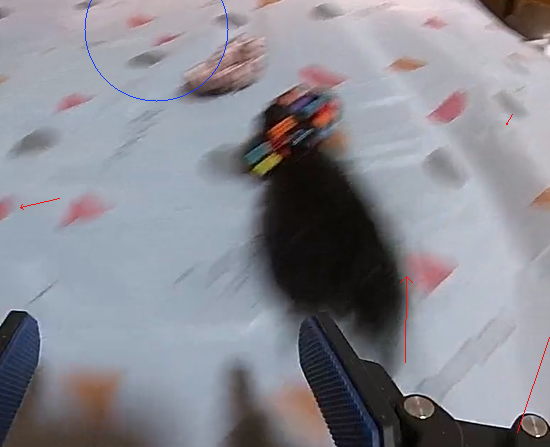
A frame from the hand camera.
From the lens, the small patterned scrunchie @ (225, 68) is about 0.32 meters away.
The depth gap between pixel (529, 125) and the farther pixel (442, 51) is 0.08 meters.
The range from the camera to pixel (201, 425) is 0.15 meters.
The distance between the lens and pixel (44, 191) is 0.23 meters.
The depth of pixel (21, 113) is 0.29 meters.
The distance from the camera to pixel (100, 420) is 0.15 meters.
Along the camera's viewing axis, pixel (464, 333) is 0.19 meters out.
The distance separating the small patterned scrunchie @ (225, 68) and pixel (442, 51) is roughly 0.21 meters.
